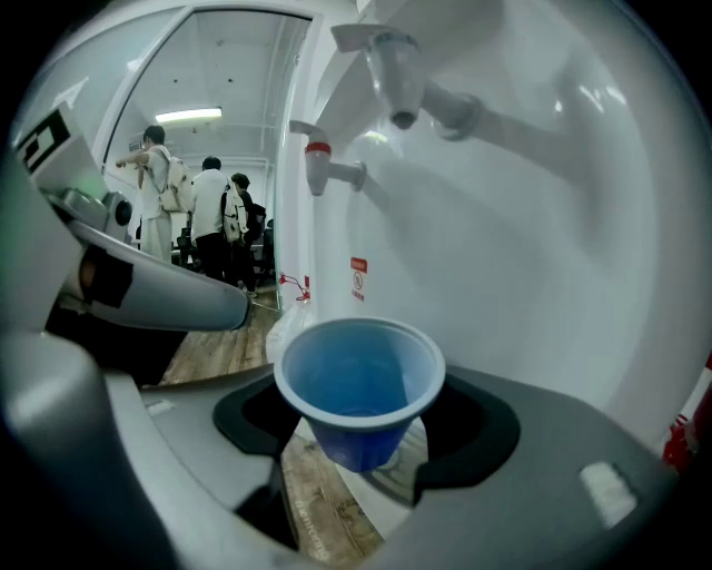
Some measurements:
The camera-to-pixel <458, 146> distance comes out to 65 millimetres.
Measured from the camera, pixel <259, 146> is 2648 millimetres away.
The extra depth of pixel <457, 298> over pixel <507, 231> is 25 millimetres.
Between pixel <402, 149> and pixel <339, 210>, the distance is 106 millimetres.
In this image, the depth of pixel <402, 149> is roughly 99 millimetres.
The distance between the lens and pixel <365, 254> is 155 millimetres.
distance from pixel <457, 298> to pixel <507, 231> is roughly 41 millimetres
